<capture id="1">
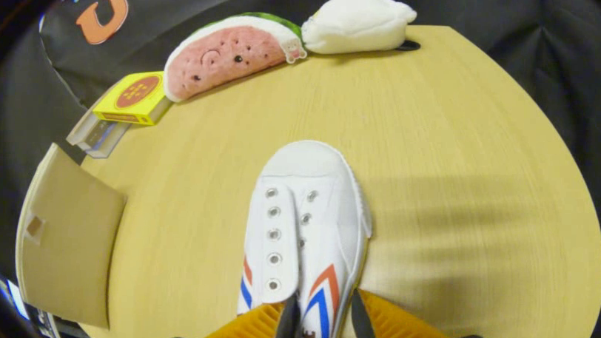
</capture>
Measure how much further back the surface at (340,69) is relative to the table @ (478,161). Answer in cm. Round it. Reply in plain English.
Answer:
Approximately 17 centimetres.
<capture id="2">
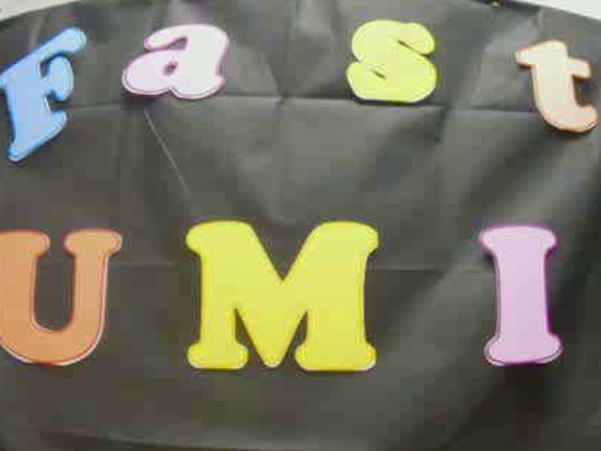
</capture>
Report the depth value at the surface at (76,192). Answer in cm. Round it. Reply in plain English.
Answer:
96 centimetres from the camera.
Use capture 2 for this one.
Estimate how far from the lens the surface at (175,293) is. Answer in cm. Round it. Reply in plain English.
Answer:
Depth: 89 centimetres.
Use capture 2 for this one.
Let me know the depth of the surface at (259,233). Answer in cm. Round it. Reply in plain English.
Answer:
90 centimetres, roughly.
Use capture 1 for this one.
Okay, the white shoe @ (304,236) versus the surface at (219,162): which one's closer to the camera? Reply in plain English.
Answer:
I'd say the white shoe @ (304,236).
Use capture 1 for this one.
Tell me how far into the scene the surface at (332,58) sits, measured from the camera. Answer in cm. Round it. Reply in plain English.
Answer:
I'd estimate 38 centimetres.
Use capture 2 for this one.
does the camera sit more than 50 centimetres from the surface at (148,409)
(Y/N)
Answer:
Y
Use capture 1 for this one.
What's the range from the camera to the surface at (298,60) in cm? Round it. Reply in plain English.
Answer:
41 centimetres or so.
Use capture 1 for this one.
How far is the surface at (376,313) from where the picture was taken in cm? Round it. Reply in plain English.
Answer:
It's roughly 10 centimetres from the lens.
